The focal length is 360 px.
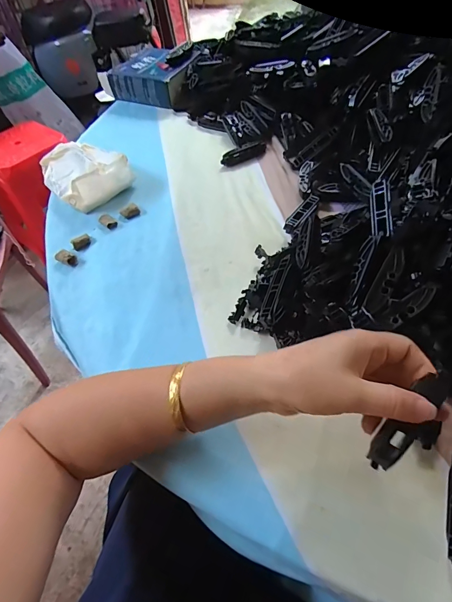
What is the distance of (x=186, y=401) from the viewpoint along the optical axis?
25.1 centimetres

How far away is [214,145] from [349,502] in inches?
21.26

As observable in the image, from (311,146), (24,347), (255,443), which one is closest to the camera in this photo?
(255,443)

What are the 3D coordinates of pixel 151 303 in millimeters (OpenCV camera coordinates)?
(-83, 3, 398)

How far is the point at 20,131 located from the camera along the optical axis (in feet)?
4.925

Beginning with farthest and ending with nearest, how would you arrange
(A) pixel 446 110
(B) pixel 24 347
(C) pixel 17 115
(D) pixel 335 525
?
1. (C) pixel 17 115
2. (B) pixel 24 347
3. (A) pixel 446 110
4. (D) pixel 335 525

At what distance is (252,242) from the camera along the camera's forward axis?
450 millimetres

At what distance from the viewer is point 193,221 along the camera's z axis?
1.561 feet

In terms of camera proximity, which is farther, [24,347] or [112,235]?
[24,347]

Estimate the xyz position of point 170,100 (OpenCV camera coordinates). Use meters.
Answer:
(-0.107, -0.386, 0.684)

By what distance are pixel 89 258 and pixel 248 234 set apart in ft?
0.684

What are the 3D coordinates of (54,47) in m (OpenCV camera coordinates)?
(-0.991, -1.467, 2.059)

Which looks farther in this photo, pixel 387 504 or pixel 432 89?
pixel 432 89

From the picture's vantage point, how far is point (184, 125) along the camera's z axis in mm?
652

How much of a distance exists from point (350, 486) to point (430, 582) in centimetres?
7.2

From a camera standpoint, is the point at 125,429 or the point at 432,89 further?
the point at 432,89

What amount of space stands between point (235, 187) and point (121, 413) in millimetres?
367

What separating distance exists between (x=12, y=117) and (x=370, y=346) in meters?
2.490

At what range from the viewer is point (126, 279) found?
16.70 inches

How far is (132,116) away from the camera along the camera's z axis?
688 mm

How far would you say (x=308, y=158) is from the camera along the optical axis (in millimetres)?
529

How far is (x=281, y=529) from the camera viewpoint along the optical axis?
0.264 m

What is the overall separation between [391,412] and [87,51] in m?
2.489
